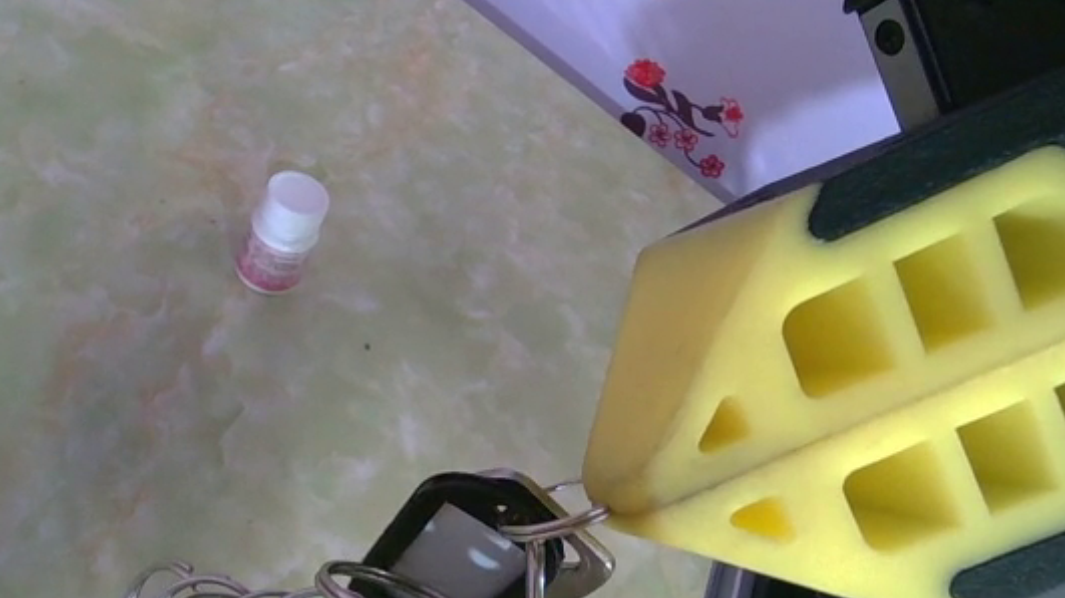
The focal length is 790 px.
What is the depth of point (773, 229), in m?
0.08
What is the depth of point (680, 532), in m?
0.08
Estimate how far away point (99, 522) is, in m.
0.26
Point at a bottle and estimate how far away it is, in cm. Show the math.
Position in the image: (279, 239)
Edges: (252, 222), (314, 244)
Size in pixels = √((314 - 252)² + (244 - 222)²) = 66 px
True size ≈ 2.6 cm
Depth = focal length · true size / size in pixels = 790 · 2.6 / 66 = 31.1 cm
